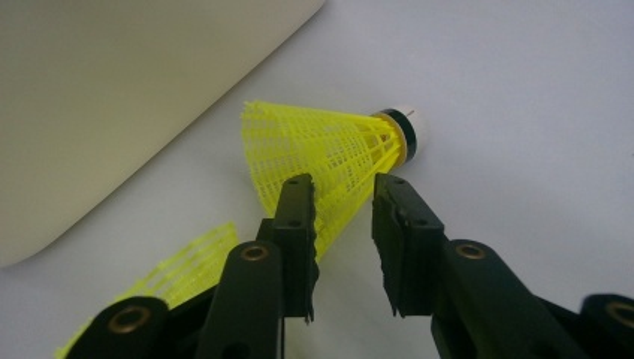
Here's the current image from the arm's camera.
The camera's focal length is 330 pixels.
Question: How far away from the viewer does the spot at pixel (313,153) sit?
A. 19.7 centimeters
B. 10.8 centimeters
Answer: B

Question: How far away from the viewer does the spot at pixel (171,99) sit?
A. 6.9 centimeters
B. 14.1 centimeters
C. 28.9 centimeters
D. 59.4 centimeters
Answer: B

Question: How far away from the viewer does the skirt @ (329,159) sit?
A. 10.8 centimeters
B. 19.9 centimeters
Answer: A

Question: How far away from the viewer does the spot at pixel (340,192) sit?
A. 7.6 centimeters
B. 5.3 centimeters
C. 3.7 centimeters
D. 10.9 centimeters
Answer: D

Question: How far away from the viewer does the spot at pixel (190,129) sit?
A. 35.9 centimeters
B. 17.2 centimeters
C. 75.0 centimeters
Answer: B

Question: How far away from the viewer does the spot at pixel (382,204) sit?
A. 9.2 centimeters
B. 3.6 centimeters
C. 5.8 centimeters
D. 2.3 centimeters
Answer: A

